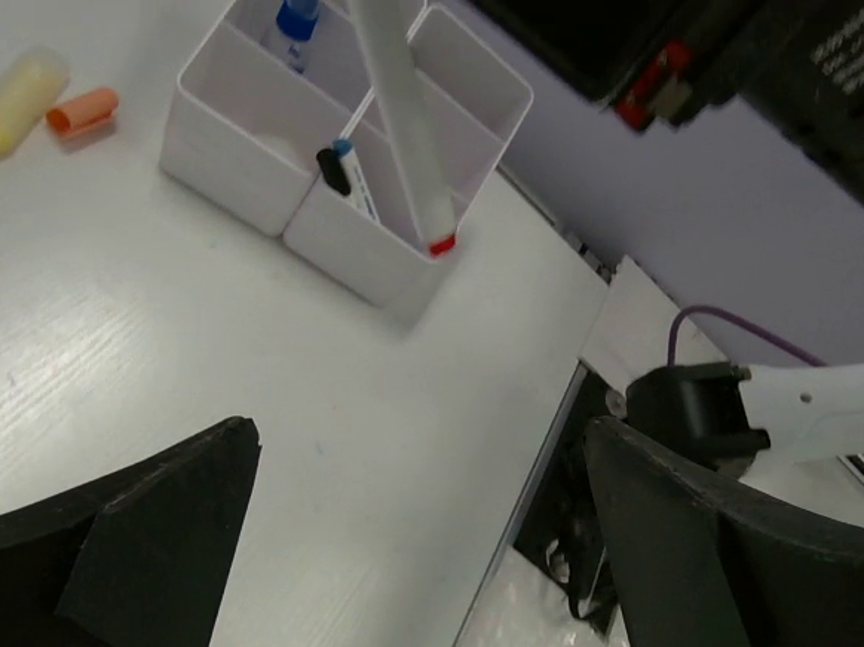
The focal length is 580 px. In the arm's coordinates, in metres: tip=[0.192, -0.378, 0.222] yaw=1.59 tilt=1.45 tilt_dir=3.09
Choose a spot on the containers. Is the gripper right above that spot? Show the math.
Containers: pixel (230, 171)
Where the gripper would land: (216, 570)
Error right in the image ≈ -0.048 m (as if seen from straight overhead; perspective puts the point's pixel right of the landing spot)
Error up in the image ≈ 0.228 m
Image right, in the arm's axes = (cos(yaw), sin(yaw)) = (cos(1.59), sin(1.59)) = (-0.019, 1.000)
Image up, in the arm's axes = (-sin(yaw), cos(yaw)) = (-1.000, -0.019)
Move = error right × image right + error up × image up = -0.048 × (-0.019, 1.000) + 0.228 × (-1.000, -0.019) = (-0.227, -0.052) m
New position = tip + move = (0.192, -0.378) + (-0.227, -0.052) = (-0.035, -0.430) m
Length of the move = √((-0.227)² + (-0.052)²) = 0.233 m
Lined up (within 0.02 m)? 0.233 ≥ 0.02, so no
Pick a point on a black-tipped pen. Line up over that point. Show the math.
Black-tipped pen: pixel (333, 166)
Where the gripper would land: (216, 570)
Error right in the image ≈ 0.003 m
Error up in the image ≈ 0.218 m
Image right, in the arm's axes = (cos(yaw), sin(yaw)) = (cos(1.59), sin(1.59)) = (-0.019, 1.000)
Image up, in the arm's axes = (-sin(yaw), cos(yaw)) = (-1.000, -0.019)
Move = error right × image right + error up × image up = 0.003 × (-0.019, 1.000) + 0.218 × (-1.000, -0.019) = (-0.218, -0.001) m
New position = tip + move = (0.192, -0.378) + (-0.218, -0.001) = (-0.026, -0.379) m
Length of the move = √((-0.218)² + (-0.001)²) = 0.218 m
Lined up already (within 0.02 m)? 0.218 ≥ 0.02, so no
